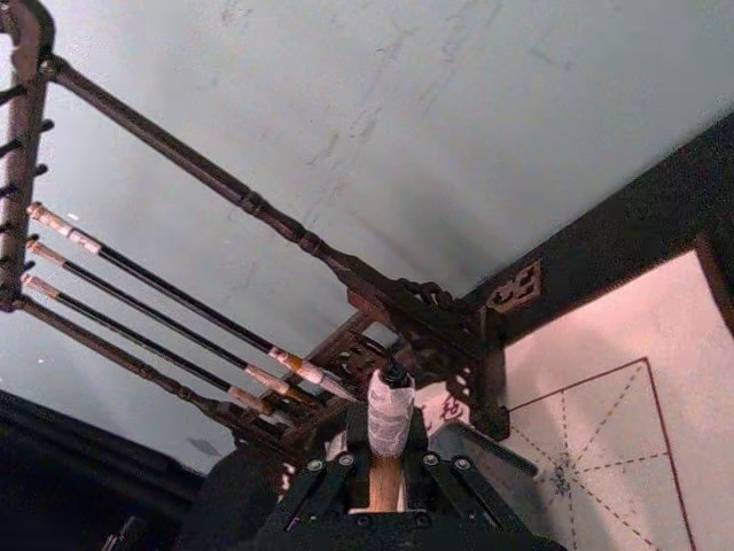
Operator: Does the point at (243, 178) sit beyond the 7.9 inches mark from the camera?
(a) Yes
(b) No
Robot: (a)
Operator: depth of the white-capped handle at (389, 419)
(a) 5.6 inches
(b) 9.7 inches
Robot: (a)
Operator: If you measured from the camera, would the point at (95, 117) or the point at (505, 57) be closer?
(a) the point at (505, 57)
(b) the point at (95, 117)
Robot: (a)
